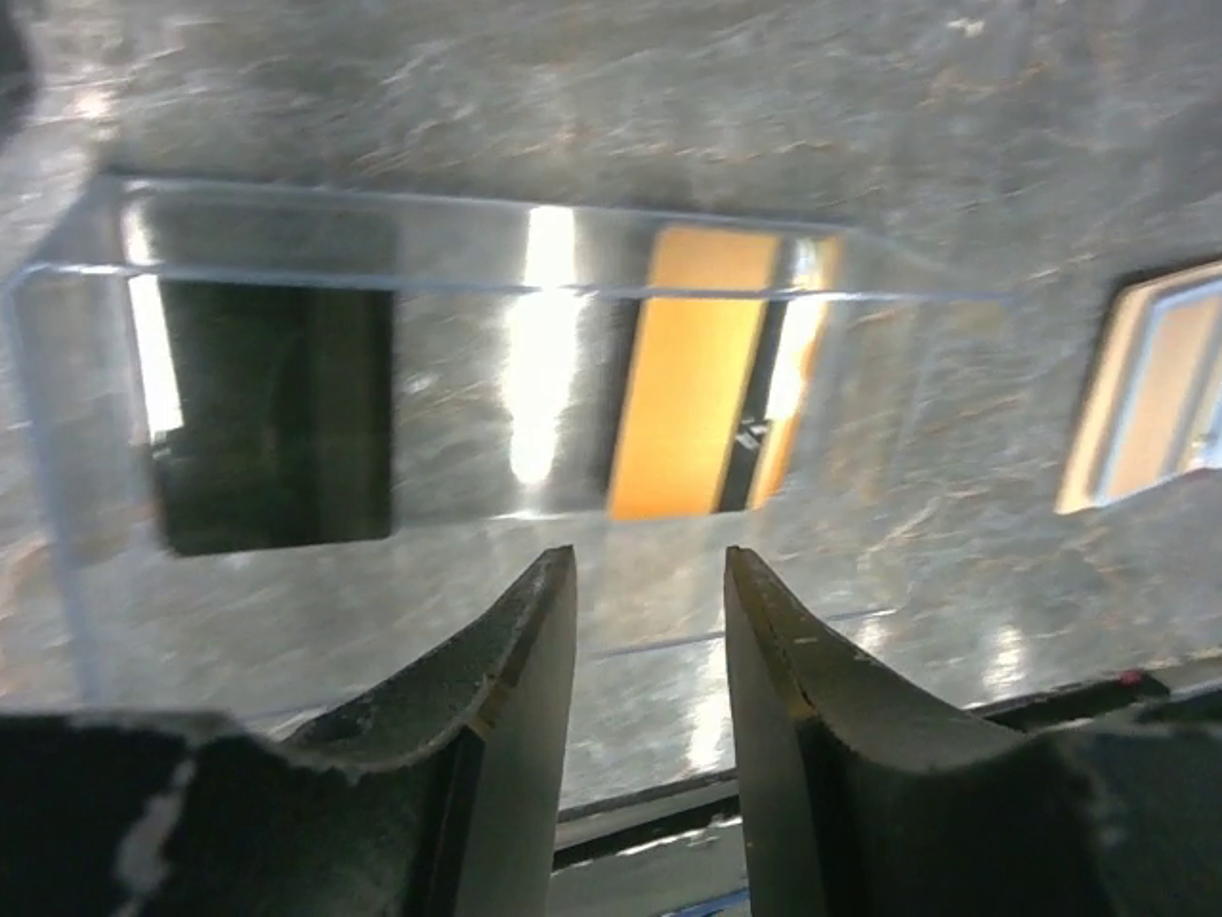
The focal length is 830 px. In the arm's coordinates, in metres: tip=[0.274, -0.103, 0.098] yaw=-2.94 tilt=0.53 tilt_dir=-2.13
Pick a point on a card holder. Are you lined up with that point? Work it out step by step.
Card holder: at (1175, 373)
Going straight down, the gripper lands at: (522, 377)
Offset right in the picture ~ 0.265 m
Offset up in the picture ~ -0.040 m
Picture right, in the arm's axes = (cos(yaw), sin(yaw)) = (cos(-2.94), sin(-2.94)) = (-0.980, -0.200)
Picture up, in the arm's axes = (-sin(yaw), cos(yaw)) = (0.200, -0.980)
Move = offset right * picture right + offset up * picture up = 0.265 * (-0.980, -0.200) + (-0.040) * (0.200, -0.980) = (-0.268, -0.014) m
Target = tip + move = (0.274, -0.103) + (-0.268, -0.014) = (0.006, -0.117) m
Distance to move = sqrt((-0.268)**2 + (-0.014)**2) = 0.268 m
Lined up (within 0.02 m)? 0.268 >= 0.02, so no
